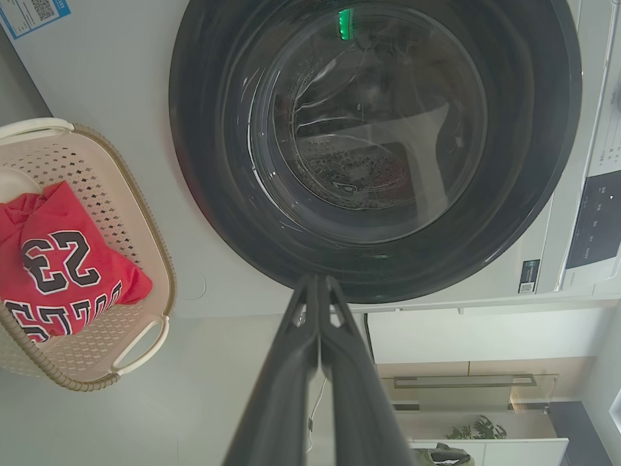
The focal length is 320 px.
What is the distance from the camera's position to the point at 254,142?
1.521ft

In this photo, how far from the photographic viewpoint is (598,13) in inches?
12.05

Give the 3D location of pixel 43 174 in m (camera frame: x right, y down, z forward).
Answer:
(-0.321, -0.070, 0.391)

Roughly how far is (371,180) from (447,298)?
0.224 meters

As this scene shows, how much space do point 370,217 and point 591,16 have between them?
31.8 centimetres

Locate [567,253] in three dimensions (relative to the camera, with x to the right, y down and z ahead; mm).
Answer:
(365, 29, 450)

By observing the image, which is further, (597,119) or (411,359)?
(411,359)

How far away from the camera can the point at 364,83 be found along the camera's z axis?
0.433m

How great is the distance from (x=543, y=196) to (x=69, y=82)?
580mm

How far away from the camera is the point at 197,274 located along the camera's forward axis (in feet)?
1.788

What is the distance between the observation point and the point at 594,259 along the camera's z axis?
0.453 m

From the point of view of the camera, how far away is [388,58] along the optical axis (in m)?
0.406

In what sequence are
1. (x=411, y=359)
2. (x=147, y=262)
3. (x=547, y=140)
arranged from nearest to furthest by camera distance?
1. (x=547, y=140)
2. (x=147, y=262)
3. (x=411, y=359)

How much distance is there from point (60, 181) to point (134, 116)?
12.2 centimetres

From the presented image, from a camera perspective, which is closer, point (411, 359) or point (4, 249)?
point (4, 249)

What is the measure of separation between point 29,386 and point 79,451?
5.29 inches

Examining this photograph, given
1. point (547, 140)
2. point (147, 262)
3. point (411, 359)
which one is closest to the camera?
point (547, 140)

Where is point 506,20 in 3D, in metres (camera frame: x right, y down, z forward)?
(0.187, -0.203, 0.313)

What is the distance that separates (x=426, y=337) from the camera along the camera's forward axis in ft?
11.416

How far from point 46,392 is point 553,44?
727 millimetres

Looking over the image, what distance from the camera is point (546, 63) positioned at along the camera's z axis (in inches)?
12.21

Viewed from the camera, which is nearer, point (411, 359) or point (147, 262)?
point (147, 262)

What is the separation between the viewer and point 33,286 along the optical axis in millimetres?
338
